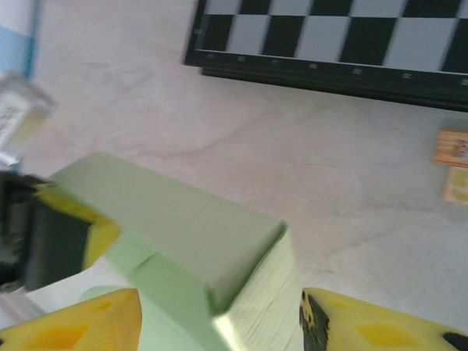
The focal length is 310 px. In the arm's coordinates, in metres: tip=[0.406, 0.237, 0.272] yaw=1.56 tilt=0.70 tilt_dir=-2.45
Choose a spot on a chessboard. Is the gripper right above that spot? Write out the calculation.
Chessboard: pixel (399, 48)
Going straight down, the gripper lands at: (227, 299)
Gap right in the picture ≈ 0.061 m
Gap up in the picture ≈ 0.159 m
Picture right, in the arm's axes = (cos(yaw), sin(yaw)) = (cos(1.56), sin(1.56)) = (0.011, 1.000)
Picture up, in the arm's axes = (-sin(yaw), cos(yaw)) = (-1.000, 0.011)
Move = gap right · picture right + gap up · picture up = 0.061 · (0.011, 1.000) + 0.159 · (-1.000, 0.011) = (-0.158, 0.063) m
Target = tip + move = (0.406, 0.237) + (-0.158, 0.063) = (0.248, 0.300) m
Length of the move = √((-0.158)² + 0.063²) = 0.170 m
Lined up (within 0.02 m)? 0.170 ≥ 0.02, so no
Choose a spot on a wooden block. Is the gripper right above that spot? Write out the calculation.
Wooden block: pixel (451, 152)
Going straight down, the gripper lands at: (227, 299)
Gap right in the picture ≈ 0.096 m
Gap up in the picture ≈ 0.073 m
Picture right, in the arm's axes = (cos(yaw), sin(yaw)) = (cos(1.56), sin(1.56)) = (0.011, 1.000)
Picture up, in the arm's axes = (-sin(yaw), cos(yaw)) = (-1.000, 0.011)
Move = gap right · picture right + gap up · picture up = 0.096 · (0.011, 1.000) + 0.073 · (-1.000, 0.011) = (-0.072, 0.097) m
Target = tip + move = (0.406, 0.237) + (-0.072, 0.097) = (0.334, 0.334) m
Length of the move = √((-0.072)² + 0.097²) = 0.121 m
Lined up (within 0.02 m)? 0.121 ≥ 0.02, so no
